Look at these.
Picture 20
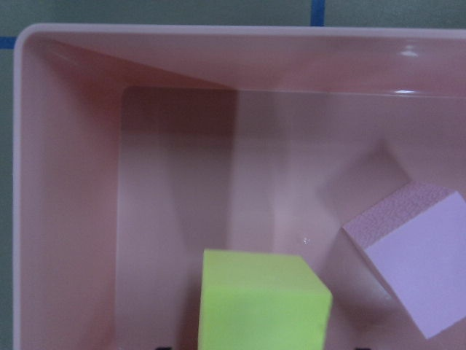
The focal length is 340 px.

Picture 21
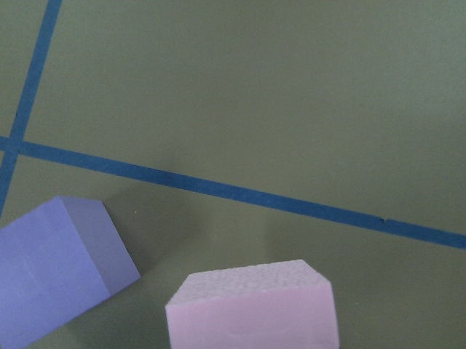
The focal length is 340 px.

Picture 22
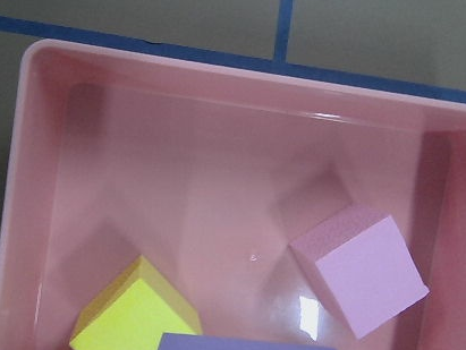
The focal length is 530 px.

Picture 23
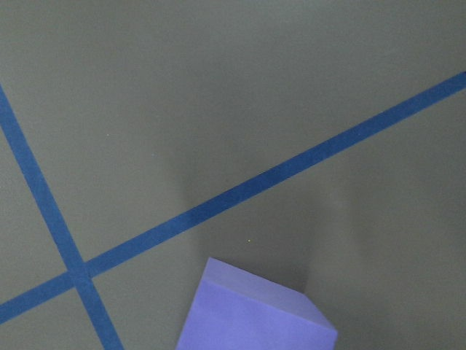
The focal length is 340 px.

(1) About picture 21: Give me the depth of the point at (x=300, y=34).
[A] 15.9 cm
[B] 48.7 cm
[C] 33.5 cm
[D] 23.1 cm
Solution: [D]
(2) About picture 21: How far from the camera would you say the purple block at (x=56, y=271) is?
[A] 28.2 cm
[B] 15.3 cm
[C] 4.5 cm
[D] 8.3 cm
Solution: [B]
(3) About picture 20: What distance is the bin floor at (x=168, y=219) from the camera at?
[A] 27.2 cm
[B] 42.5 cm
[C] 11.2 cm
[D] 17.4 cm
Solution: [A]
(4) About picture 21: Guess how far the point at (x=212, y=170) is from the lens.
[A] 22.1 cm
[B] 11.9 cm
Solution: [A]
